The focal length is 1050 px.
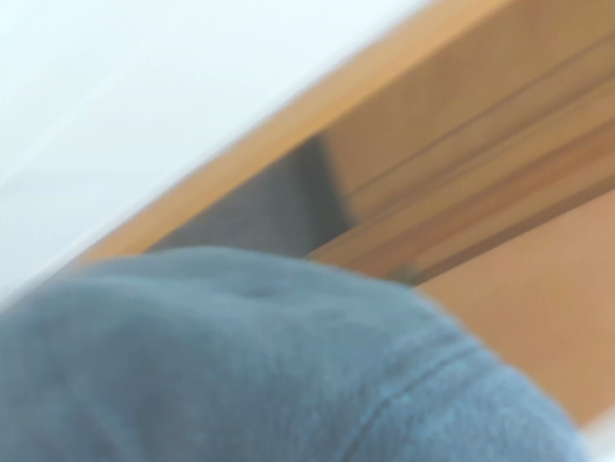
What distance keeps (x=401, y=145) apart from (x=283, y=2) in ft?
4.574

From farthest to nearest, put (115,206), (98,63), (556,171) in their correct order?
(556,171)
(115,206)
(98,63)

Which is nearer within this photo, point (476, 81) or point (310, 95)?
point (310, 95)

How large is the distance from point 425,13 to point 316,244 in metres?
1.477

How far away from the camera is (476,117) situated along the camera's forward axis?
1907mm

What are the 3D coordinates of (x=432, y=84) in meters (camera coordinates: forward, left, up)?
(2.006, -0.237, 0.276)

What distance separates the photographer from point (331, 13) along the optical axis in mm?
732

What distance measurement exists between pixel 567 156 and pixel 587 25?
211 millimetres

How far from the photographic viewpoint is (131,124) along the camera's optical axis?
78.7cm

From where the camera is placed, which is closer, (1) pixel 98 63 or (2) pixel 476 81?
(1) pixel 98 63

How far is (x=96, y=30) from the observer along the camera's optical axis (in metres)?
0.639

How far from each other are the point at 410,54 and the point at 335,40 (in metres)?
0.059

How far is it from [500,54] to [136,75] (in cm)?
125.6

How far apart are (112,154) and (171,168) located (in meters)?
0.084

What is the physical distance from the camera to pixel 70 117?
740 millimetres

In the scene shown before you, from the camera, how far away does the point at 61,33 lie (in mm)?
629

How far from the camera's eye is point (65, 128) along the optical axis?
0.753 m

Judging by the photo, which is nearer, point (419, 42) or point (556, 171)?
point (419, 42)

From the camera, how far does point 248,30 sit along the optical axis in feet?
2.324

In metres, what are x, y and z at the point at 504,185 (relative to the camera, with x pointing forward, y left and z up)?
(1.840, -0.344, 0.079)

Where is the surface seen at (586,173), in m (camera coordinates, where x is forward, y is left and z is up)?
(1.725, -0.457, 0.094)

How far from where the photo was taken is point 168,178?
0.925 m

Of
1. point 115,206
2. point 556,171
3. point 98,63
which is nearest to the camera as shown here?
point 98,63
